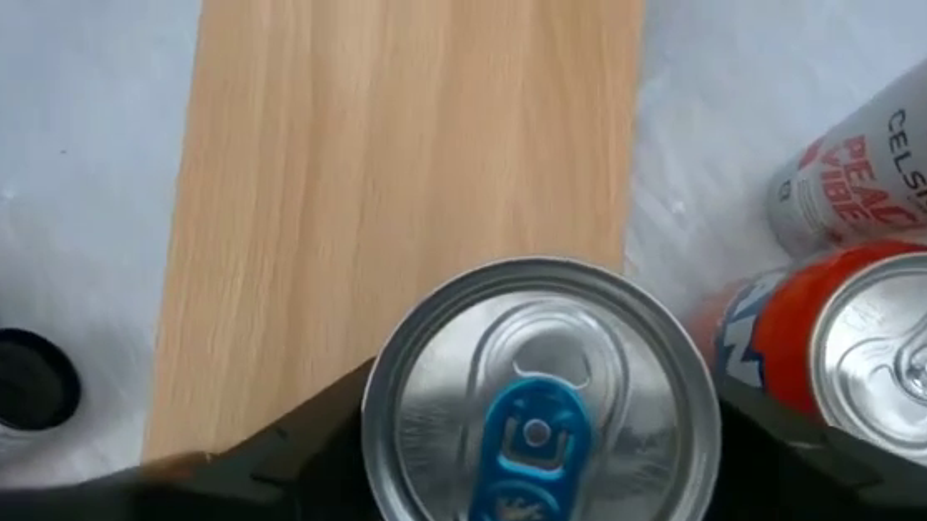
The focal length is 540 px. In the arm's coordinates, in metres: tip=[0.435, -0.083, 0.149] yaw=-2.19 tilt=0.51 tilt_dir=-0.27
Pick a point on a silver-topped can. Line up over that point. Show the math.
Silver-topped can: at (540, 428)
Spot straight below the gripper: (538, 391)
Gap right in the picture ≈ 0.004 m
Gap up in the picture ≈ -0.003 m
Picture right, in the arm's axes = (cos(yaw), sin(yaw)) = (cos(-2.19), sin(-2.19)) = (-0.580, -0.814)
Picture up, in the arm's axes = (-sin(yaw), cos(yaw)) = (0.814, -0.580)
Move = gap right · picture right + gap up · picture up = 0.004 · (-0.580, -0.814) + (-0.003) · (0.814, -0.580) = (-0.005, -0.002) m
Target = tip + move = (0.435, -0.083) + (-0.005, -0.002) = (0.430, -0.085) m
Distance to move = √((-0.005)² + (-0.002)²) = 0.005 m
Lined up to begin with (within 0.02 m)? 0.005 < 0.02, so yes
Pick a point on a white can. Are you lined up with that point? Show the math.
White can: at (886, 150)
Spot straight below the gripper: (538, 391)
Gap right in the picture ≈ 0.096 m
Gap up in the picture ≈ 0.067 m
Picture right, in the arm's axes = (cos(yaw), sin(yaw)) = (cos(-2.19), sin(-2.19)) = (-0.580, -0.814)
Picture up, in the arm's axes = (-sin(yaw), cos(yaw)) = (0.814, -0.580)
Move = gap right · picture right + gap up · picture up = 0.096 · (-0.580, -0.814) + 0.067 · (0.814, -0.580) = (-0.001, -0.117) m
Target = tip + move = (0.435, -0.083) + (-0.001, -0.117) = (0.434, -0.200) m
Distance to move = √((-0.001)² + (-0.117)²) = 0.117 m
Lined up (within 0.02 m)? 0.117 ≥ 0.02, so no
